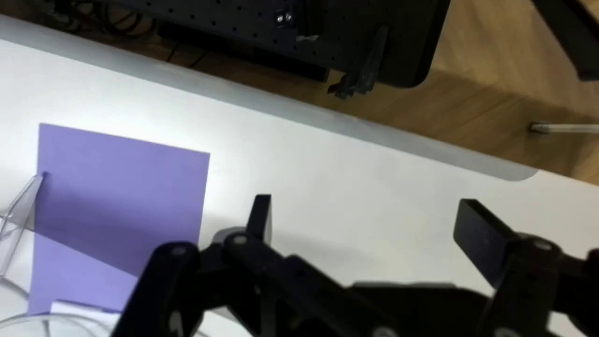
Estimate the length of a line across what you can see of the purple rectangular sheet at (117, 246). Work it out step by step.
Physical size ≈ 29.8 cm
Edge pixels: (114, 309), (124, 138)
Size in pixels = √((124 - 114)² + (309 - 138)²) = 171 px
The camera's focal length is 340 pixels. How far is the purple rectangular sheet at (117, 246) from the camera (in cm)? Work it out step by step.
Depth = focal length · physical size / size in pixels = 340 · 29.8 / 171 = 59.3 cm
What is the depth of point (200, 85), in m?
0.549
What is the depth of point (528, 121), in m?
1.732
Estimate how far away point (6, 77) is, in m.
0.505
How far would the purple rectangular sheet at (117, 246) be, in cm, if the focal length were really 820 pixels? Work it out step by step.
Depth = focal length · physical size / size in pixels = 820 · 29.8 / 171 = 142.9 cm
